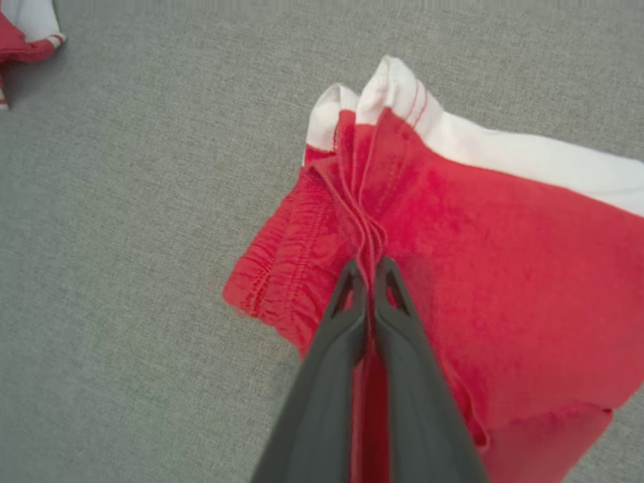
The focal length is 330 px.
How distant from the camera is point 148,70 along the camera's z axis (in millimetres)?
211

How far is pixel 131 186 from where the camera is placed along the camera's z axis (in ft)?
0.671

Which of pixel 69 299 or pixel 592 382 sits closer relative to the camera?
pixel 592 382

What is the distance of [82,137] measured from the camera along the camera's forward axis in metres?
0.215

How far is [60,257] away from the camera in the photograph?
211 mm

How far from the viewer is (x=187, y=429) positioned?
189 millimetres

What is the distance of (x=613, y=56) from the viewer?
168mm

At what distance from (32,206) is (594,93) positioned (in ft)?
1.119

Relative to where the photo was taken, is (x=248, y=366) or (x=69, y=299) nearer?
(x=248, y=366)

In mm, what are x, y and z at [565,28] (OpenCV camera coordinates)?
(144, -126, 175)

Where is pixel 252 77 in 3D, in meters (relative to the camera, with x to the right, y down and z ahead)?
(-0.041, -0.097, 0.199)

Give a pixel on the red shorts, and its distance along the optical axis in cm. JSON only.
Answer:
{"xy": [531, 281], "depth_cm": 13.8}

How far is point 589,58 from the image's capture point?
0.557 ft

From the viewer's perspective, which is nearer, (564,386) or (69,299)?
(564,386)

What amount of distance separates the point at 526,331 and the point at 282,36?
0.686ft

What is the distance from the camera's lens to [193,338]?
0.190 metres

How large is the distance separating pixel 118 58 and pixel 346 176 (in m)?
0.188

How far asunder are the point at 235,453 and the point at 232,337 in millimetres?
63
